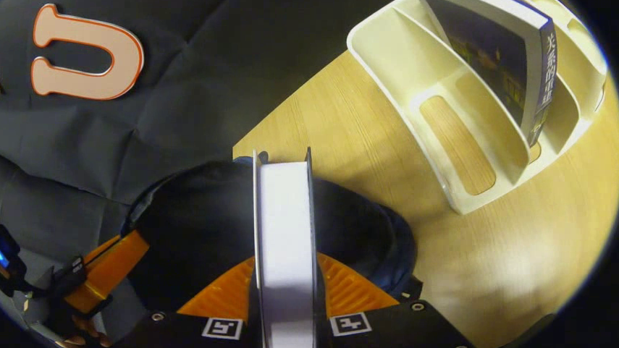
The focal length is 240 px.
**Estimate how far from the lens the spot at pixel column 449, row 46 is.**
Around 25.4 centimetres.

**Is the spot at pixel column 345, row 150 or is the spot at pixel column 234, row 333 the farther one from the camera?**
The spot at pixel column 345, row 150.

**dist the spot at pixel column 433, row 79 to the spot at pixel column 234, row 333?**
Around 41.6 centimetres.

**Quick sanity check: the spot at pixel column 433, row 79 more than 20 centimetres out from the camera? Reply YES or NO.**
YES.

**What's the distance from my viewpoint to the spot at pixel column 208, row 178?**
Around 23.1 centimetres.

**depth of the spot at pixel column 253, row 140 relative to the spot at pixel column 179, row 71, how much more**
Around 28.3 centimetres.

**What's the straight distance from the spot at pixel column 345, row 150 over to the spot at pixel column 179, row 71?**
Around 39.9 centimetres.

